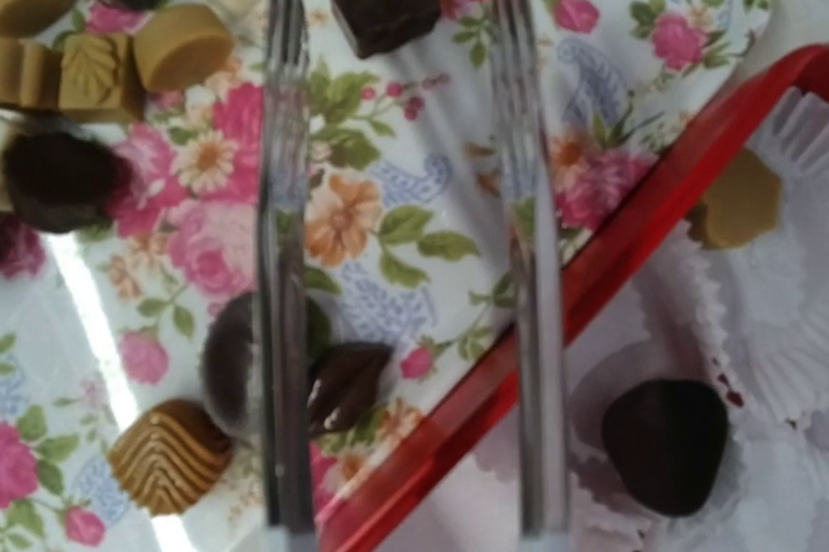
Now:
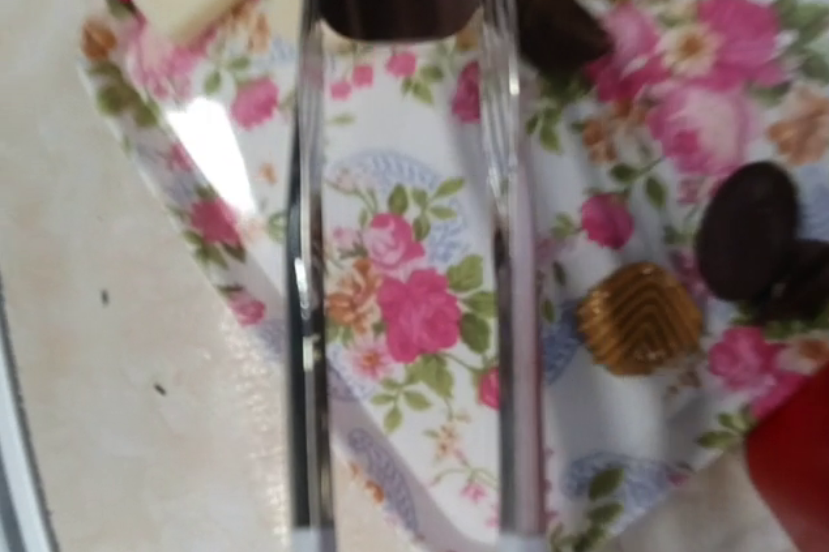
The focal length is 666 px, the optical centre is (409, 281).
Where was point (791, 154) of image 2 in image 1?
[325, 255]
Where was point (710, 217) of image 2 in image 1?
[205, 356]
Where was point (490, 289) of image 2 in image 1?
[54, 436]
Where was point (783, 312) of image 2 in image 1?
[321, 430]
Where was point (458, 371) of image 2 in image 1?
[45, 512]
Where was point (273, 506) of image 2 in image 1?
out of view
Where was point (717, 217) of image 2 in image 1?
[209, 357]
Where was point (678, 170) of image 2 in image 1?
[204, 294]
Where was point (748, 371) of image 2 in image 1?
hidden
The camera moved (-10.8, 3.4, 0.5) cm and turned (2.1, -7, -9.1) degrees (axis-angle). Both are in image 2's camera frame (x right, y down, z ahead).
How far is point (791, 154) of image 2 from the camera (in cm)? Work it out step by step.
Same point in image 1: (325, 255)
Lens distortion: too large to triangulate
Depth by eye ≈ 17.2 cm
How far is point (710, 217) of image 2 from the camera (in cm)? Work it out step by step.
Same point in image 1: (205, 356)
Lens distortion: too large to triangulate
Depth by eye ≈ 15.7 cm
